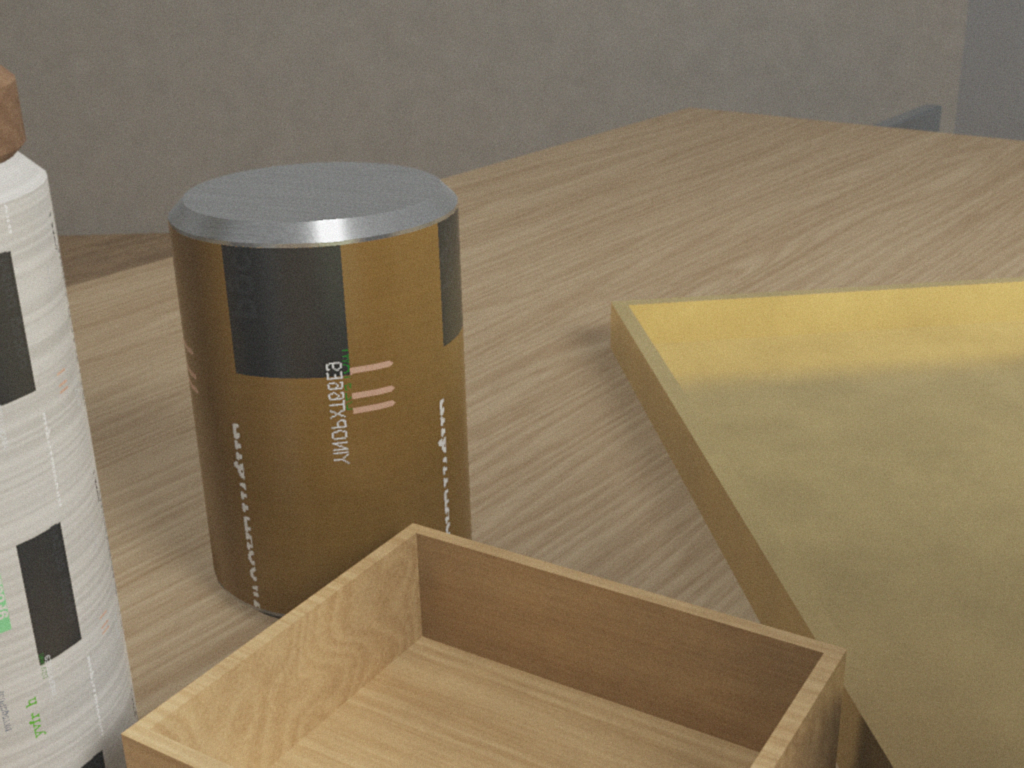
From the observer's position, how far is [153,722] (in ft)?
0.78

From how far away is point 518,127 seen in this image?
3.18 meters

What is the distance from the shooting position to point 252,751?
0.869 feet

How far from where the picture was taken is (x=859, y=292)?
1.683ft

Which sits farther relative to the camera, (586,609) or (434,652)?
(434,652)

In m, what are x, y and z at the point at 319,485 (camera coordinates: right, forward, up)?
(-0.048, 0.308, -0.025)

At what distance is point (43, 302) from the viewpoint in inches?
8.77

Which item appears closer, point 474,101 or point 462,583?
point 462,583

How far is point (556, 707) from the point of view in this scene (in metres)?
0.29

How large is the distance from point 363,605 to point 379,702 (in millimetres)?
23

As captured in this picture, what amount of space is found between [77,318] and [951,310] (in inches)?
15.33

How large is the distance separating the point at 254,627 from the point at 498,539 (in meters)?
0.08

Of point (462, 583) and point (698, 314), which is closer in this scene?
point (462, 583)

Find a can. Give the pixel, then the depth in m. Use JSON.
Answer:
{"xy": [322, 368], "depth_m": 0.296}

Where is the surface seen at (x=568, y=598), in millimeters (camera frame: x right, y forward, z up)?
(13, 286, -50)

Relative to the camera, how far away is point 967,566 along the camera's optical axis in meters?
0.34

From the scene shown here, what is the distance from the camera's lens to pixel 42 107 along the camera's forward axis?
3147mm

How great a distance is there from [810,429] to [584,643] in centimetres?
17.1
